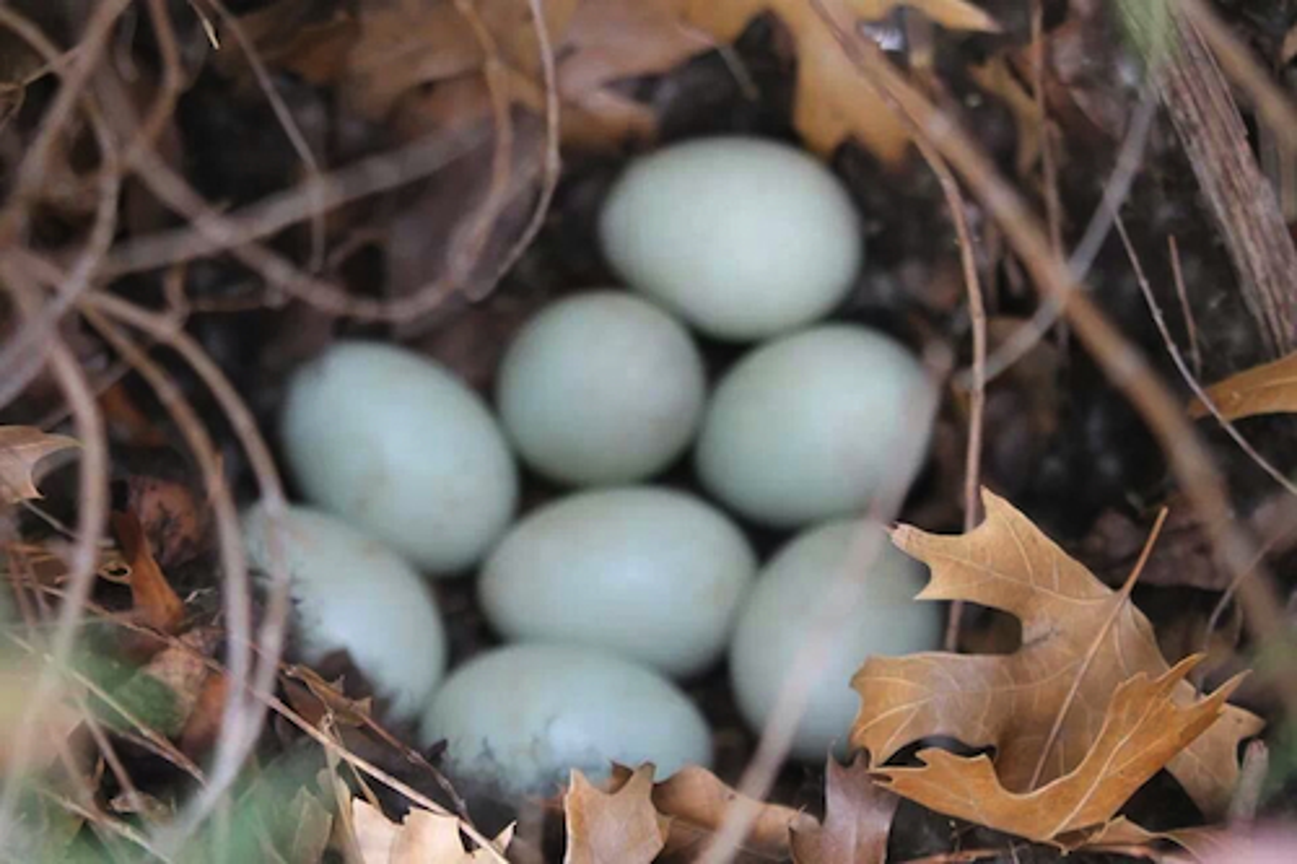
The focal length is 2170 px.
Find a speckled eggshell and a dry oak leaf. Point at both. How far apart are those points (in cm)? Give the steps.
Speckled eggshell: at (559, 720), depth ≈ 43.8 cm
Dry oak leaf: at (1038, 673), depth ≈ 41.7 cm
Gap in the image plane ≈ 9.4 cm
Depth gap = 43.8 - 41.7 = 2.1 cm
Straight-line distance = √(gap in the image plane² + depth gap²) = √(9.4² + 2.1²) = 9.6 cm
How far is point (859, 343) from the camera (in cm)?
49.7
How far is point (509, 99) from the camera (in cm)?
52.1
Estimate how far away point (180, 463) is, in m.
0.463
